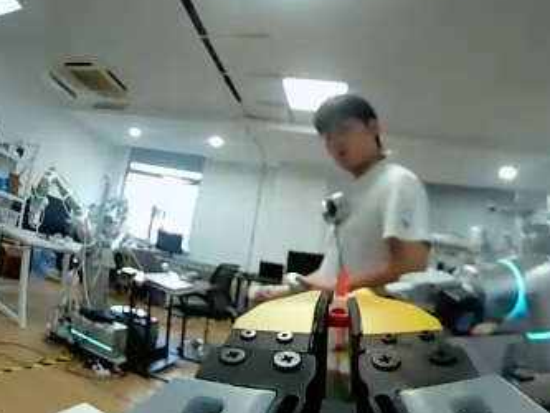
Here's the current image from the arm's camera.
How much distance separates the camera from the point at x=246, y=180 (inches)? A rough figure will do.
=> roughly 212 in
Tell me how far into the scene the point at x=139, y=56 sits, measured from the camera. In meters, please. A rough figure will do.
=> roughly 2.95 m
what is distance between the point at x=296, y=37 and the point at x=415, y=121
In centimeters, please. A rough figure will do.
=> roughly 174 cm
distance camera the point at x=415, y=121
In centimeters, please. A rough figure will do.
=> roughly 341 cm
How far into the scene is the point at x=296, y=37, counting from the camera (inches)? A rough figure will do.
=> roughly 93 in
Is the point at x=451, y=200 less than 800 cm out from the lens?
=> yes
